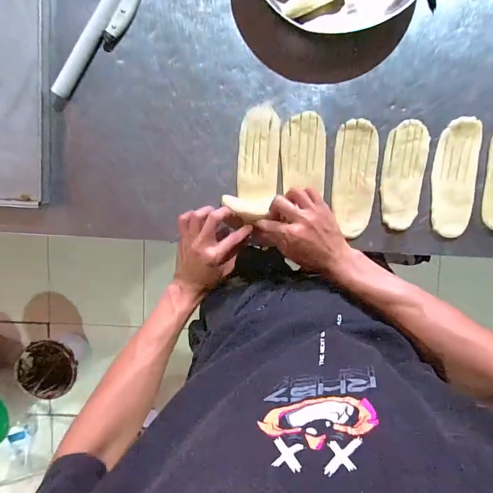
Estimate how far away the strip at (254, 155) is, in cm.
50.0
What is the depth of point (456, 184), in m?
0.49
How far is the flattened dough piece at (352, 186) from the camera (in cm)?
50.1
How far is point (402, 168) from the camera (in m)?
0.50
